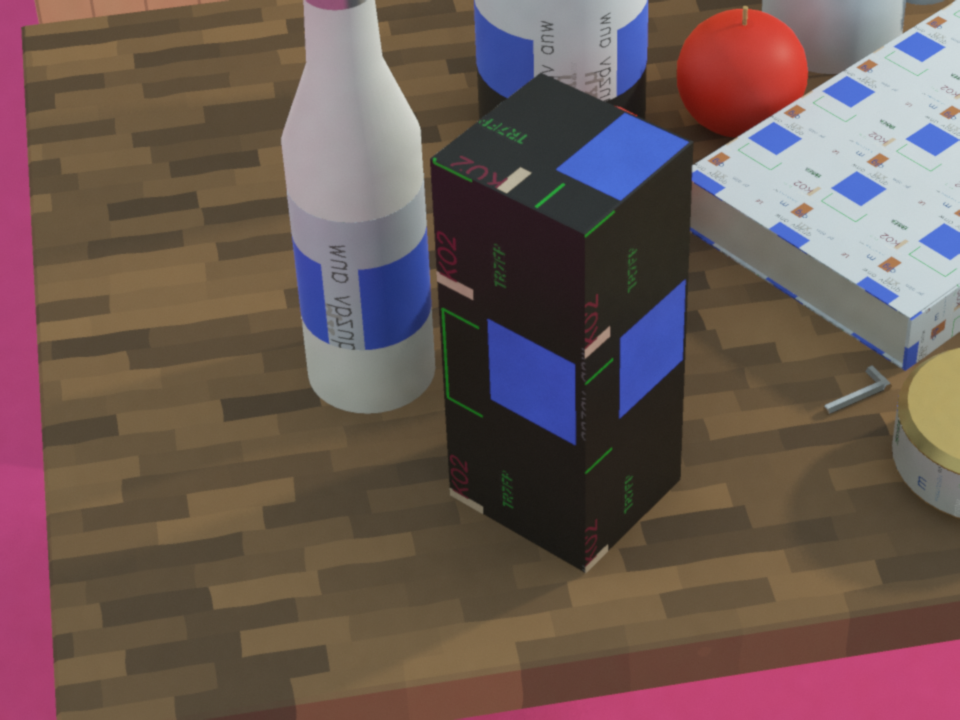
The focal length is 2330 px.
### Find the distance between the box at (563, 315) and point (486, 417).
Best guess: 91 mm.

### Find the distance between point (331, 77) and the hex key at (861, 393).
Best guess: 291 mm.

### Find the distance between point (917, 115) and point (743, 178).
Best guess: 102 mm.

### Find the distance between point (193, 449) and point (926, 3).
Best guess: 479 mm.

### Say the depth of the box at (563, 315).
Maybe 907 mm.

